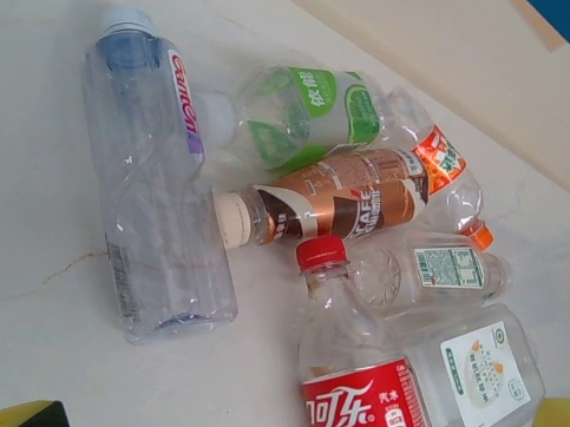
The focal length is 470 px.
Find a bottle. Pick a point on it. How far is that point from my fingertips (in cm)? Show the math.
Where the fingertips would meet: at (298, 423), depth ≈ 9.4 cm
Bottle: at (174, 281), depth ≈ 21.0 cm
Ahead = object depth − fingertip depth = 21.0 − 9.4 = 11.6 cm
Right of the fingertips ≈ -5.4 cm
Down from the fingertips ≈ -2.1 cm
Straight-line distance = √(ahead² + right² + down²) = √(11.6² + (-5.4)² + (-2.1)²) = 13.0 cm
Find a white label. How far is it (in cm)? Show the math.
Position in the image: (487, 386)
Edge pixels: (468, 332), (500, 419)
Size in pixels = √((500 − 468)² + (419 − 332)²) = 93 px
Actual size ≈ 6.0 cm
Depth = focal length × actual size ÷ size in pixels = 470 × 6.0 ÷ 93 = 30.3 cm
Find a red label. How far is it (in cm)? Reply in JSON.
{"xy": [365, 413], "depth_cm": 23.7}
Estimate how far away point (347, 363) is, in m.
0.249
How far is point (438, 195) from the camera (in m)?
0.381
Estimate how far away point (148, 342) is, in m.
0.238
